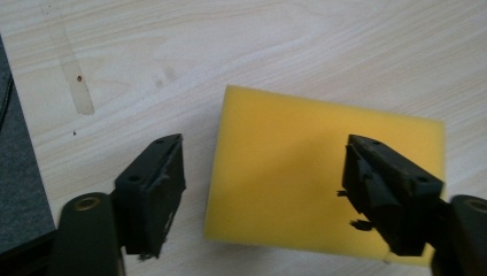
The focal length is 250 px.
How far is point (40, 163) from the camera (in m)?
0.14
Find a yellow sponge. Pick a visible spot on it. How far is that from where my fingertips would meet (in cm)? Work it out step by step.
Where the fingertips would meet: pixel (264, 154), depth ≈ 11.4 cm
Yellow sponge: pixel (276, 207), depth ≈ 11.1 cm
Ahead = object depth − fingertip depth = 11.1 − 11.4 = -0.3 cm
Right of the fingertips ≈ 0.5 cm
Down from the fingertips ≈ 2.3 cm
Straight-line distance = √(ahead² + right² + down²) = √((-0.3)² + 0.5² + 2.3²) = 2.4 cm
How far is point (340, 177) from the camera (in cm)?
11.6
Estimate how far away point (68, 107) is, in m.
0.14
